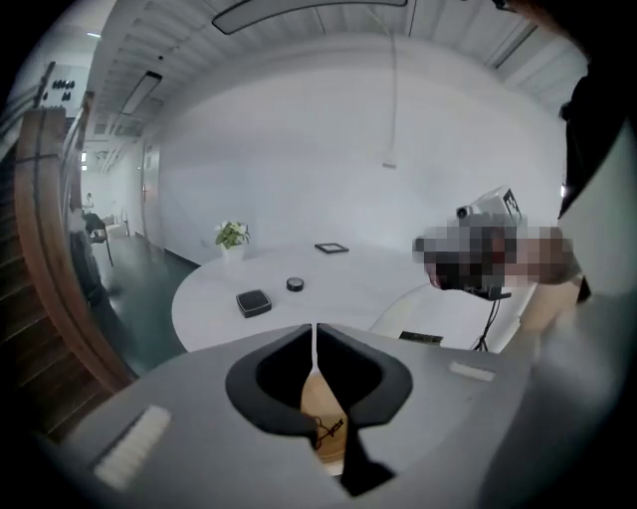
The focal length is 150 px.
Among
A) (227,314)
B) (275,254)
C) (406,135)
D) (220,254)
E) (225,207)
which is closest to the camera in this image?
(227,314)

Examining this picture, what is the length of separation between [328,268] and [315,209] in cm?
63.4

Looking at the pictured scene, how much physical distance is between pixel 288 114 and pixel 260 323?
1373 millimetres

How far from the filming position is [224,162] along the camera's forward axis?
117.1cm

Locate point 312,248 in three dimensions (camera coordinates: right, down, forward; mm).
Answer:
(-16, -19, 793)

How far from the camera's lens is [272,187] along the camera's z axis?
112.0cm

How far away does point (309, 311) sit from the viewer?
337 mm

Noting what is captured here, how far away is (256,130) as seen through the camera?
1013mm

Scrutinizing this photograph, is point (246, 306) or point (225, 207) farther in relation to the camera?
point (225, 207)

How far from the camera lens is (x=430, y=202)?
84.4 cm

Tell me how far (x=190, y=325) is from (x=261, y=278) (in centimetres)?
23.4

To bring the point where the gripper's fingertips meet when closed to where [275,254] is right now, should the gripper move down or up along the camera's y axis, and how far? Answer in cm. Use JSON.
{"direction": "up", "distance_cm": 3.9}

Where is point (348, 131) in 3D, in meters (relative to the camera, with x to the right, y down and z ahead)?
(0.233, -0.830, 0.859)

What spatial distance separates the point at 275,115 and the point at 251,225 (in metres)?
0.952

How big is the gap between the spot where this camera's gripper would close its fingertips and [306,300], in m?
0.276

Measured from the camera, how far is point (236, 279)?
1.332 feet

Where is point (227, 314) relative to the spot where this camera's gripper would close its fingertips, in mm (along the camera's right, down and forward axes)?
(-194, 81, 169)

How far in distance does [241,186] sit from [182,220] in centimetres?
113.0

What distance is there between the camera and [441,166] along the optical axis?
75.4 centimetres

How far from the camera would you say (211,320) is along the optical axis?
25.2 centimetres

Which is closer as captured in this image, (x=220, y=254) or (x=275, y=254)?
(x=275, y=254)

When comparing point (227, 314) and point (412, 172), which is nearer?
point (227, 314)

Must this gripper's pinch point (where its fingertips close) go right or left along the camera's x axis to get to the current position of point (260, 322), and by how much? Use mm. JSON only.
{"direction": "left", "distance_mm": 120}

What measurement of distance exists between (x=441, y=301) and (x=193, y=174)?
2.796 meters

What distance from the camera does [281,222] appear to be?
1180mm

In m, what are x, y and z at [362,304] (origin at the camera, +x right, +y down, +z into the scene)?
(0.132, 0.147, 0.391)

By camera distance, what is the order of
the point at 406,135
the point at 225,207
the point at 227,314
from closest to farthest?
the point at 227,314 < the point at 406,135 < the point at 225,207
